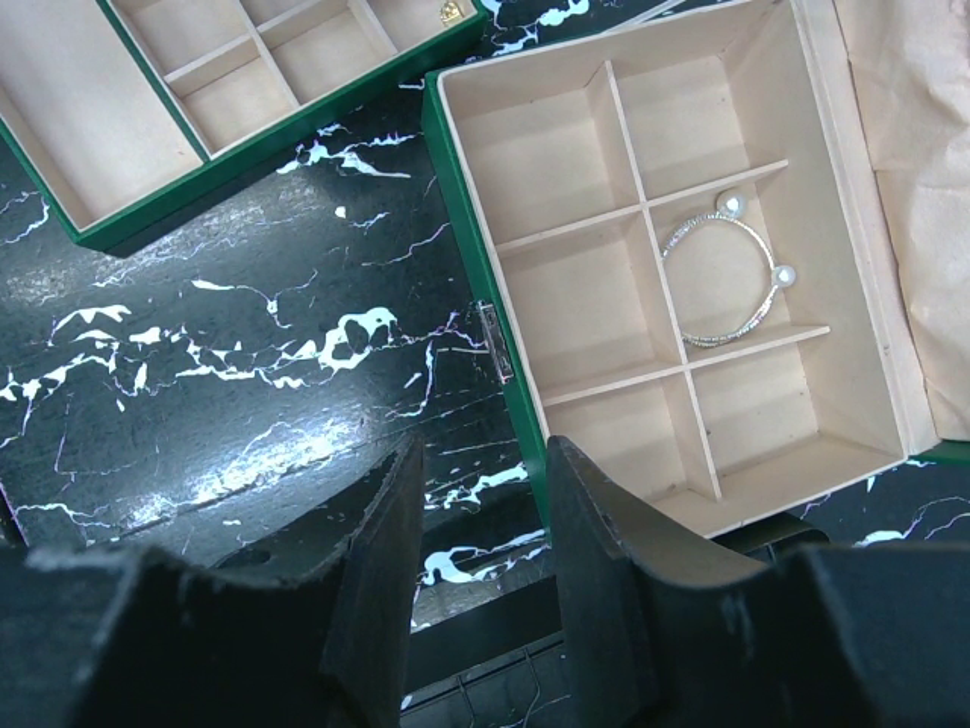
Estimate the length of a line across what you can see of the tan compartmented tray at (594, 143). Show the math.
Actual size ≈ 22.4 cm
Edges: (631, 30), (748, 520)
Size in the image = sqrt((748 - 631)^2 + (520 - 30)^2) = 504 px
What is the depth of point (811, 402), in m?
0.330
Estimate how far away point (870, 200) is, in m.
0.272
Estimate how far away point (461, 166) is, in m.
0.242
